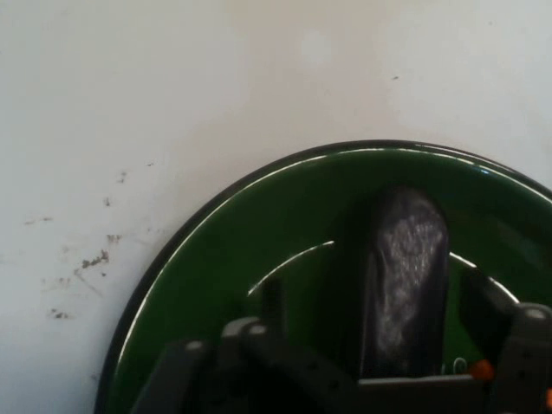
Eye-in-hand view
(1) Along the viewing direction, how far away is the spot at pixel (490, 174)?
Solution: ~22.2cm
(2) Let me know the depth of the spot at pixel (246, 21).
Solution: ~27.7cm
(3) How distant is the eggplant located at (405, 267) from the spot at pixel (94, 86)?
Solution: ~16.9cm
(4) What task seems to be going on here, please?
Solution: Picking up or placing the dark, elongated item in the dish
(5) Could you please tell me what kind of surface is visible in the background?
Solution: It is a plain, whitish surface with some dark smudges and scuff marks on it.
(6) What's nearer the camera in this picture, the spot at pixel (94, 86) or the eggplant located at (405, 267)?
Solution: the eggplant located at (405, 267)
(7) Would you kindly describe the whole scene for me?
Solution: A shiny green dish with a dark rim rests on a pale, scuffed surface. A long, dark purple-black object with a rounded end lies in the dish, and dark gripper parts reach in from the bottom of the view. A small bit of orange-red shows near the lower right.
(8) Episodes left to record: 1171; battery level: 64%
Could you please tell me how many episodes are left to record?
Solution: There are 1171 episodes left to record.
